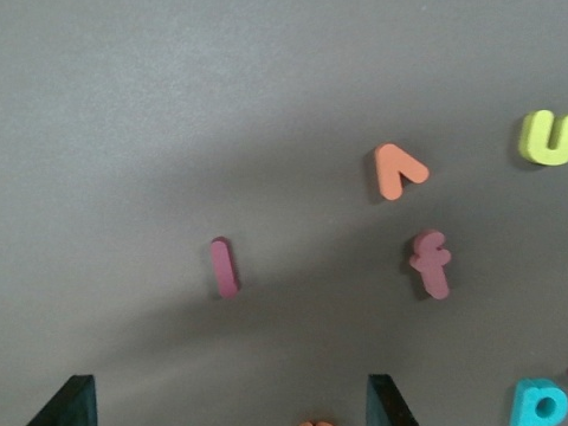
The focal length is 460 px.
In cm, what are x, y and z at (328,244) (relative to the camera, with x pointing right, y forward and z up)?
(2.1, 22.3, -1.5)

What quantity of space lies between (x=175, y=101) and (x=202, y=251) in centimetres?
7.1

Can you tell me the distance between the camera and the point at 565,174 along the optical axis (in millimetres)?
225

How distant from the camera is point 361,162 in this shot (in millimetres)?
217

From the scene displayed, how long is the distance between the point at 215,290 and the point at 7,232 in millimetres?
103

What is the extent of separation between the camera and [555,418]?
0.792 feet

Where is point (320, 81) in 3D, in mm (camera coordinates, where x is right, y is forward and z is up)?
(16, 208, 60)

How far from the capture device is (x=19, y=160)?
0.670ft

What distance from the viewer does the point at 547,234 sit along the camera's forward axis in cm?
23.0

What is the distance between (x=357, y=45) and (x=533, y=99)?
8.6 cm

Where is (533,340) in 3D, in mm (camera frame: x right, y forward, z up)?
(127, 240, -65)

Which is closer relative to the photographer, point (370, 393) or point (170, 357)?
point (370, 393)

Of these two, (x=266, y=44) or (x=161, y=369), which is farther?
(x=161, y=369)

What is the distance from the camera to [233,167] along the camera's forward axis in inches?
8.36

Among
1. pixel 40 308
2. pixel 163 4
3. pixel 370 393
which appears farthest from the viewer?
pixel 40 308

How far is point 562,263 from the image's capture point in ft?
0.77

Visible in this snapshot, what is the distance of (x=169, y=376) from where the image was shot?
9.03 inches

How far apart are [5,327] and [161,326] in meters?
0.08

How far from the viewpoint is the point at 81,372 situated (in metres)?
0.23

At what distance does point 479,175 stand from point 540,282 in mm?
64

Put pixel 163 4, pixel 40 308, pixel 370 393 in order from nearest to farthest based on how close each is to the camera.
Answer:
pixel 370 393 < pixel 163 4 < pixel 40 308

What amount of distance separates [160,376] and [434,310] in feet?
0.47

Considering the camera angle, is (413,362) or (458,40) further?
(413,362)
